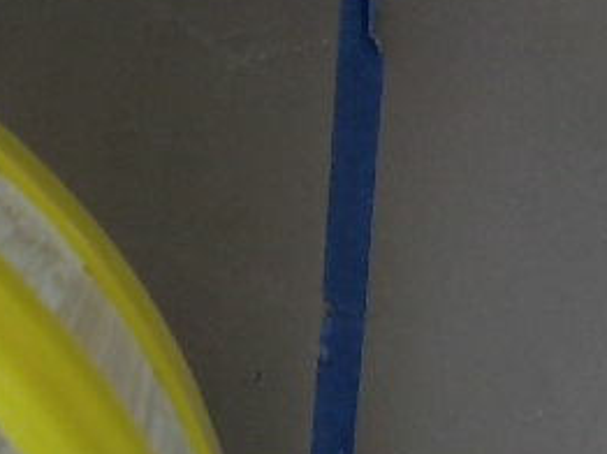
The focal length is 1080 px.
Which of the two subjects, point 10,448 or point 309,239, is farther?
point 309,239

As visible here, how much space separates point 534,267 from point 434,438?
0.045m

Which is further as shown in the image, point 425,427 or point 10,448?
point 425,427

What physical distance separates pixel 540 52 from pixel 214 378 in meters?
0.098

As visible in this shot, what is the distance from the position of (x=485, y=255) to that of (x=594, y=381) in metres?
0.039

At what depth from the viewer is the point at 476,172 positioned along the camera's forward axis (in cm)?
24.3

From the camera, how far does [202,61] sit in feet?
0.770

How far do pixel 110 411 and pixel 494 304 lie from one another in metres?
0.150

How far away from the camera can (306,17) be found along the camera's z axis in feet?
0.771

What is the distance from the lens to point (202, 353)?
24.4 centimetres

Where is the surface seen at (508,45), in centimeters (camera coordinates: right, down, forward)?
(4.2, -3.7, 24.0)

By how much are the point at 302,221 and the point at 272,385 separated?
0.126 feet

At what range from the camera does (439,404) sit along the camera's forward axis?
25.1 centimetres

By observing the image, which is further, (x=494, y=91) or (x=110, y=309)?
(x=494, y=91)

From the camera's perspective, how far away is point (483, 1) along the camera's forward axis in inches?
9.36

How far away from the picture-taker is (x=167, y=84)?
0.770 ft

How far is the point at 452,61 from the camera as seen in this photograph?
0.239 meters

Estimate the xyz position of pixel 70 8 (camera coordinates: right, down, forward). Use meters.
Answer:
(-0.049, -0.046, 0.231)

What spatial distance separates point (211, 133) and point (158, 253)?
0.029 meters

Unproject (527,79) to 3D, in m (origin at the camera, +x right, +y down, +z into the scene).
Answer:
(0.046, -0.030, 0.241)

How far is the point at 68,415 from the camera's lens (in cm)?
10.8
